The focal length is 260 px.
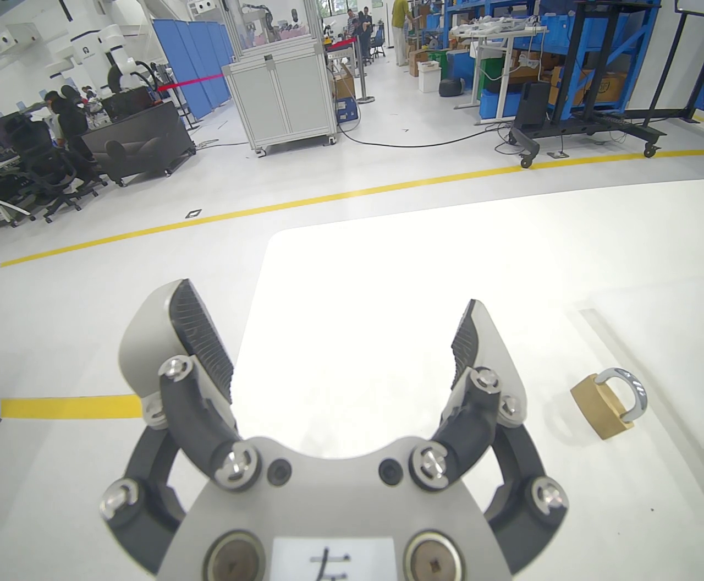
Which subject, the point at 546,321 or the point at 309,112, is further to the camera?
the point at 309,112

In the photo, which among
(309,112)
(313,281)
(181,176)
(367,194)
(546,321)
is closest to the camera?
(546,321)

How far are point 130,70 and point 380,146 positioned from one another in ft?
9.180

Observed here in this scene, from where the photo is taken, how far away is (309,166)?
2.485 m

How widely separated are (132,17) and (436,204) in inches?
273.49

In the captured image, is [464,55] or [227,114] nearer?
[464,55]

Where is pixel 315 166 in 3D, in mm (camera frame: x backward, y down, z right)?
(-2462, -1163, -250)

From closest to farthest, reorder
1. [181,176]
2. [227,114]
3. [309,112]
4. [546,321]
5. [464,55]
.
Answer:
[546,321] → [309,112] → [181,176] → [464,55] → [227,114]

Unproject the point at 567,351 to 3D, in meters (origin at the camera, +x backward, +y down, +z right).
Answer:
(-0.251, 0.061, 0.224)

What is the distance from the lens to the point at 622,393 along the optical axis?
0.707 feet

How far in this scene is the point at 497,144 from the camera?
83.74 inches

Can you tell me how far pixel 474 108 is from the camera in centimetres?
293.7

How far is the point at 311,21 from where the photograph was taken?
214.5 centimetres

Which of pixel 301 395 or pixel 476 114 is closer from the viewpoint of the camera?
pixel 301 395

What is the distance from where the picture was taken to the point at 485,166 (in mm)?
1917

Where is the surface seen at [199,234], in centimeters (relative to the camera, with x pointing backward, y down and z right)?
(-195.7, -42.6, -107.4)

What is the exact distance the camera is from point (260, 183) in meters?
2.408

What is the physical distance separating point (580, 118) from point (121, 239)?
3.823 metres

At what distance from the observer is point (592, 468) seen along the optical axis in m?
0.187

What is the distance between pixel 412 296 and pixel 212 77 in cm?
758.8

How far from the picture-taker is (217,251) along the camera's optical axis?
1.748 m

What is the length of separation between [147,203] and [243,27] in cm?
187.7

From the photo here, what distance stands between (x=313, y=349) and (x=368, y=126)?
345.6cm
